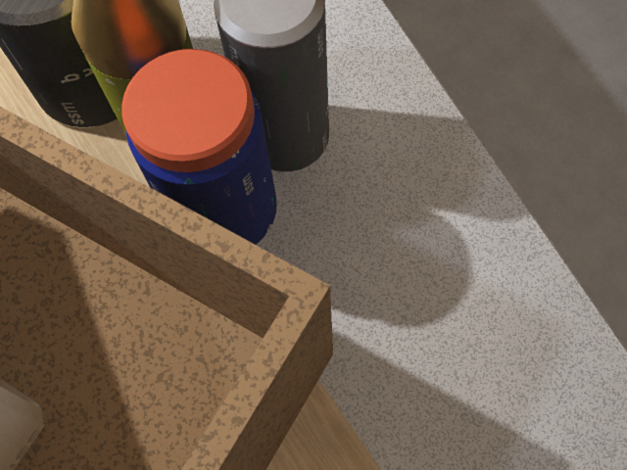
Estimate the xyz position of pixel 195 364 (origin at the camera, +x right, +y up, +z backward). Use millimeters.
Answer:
(-66, -72, -425)

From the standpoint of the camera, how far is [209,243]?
32.6 centimetres

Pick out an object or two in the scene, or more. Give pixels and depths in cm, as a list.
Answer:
- jar (202, 139): 34.3 cm

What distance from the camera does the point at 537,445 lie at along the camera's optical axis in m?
0.41

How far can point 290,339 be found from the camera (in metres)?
0.31

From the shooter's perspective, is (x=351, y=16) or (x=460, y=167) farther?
(x=351, y=16)

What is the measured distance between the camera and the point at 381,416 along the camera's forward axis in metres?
0.41

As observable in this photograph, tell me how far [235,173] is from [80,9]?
105 mm

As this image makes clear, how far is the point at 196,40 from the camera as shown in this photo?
0.51m

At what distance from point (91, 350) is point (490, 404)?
0.22m

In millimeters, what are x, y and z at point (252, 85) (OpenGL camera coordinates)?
(-31, 75, -386)

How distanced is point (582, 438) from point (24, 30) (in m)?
0.36

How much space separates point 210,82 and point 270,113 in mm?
58

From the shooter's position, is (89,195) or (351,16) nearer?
(89,195)

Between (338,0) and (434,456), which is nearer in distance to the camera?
(434,456)

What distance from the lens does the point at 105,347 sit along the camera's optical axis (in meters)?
0.43

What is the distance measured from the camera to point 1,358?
1.411 ft

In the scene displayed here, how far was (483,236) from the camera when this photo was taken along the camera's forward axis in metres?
0.45
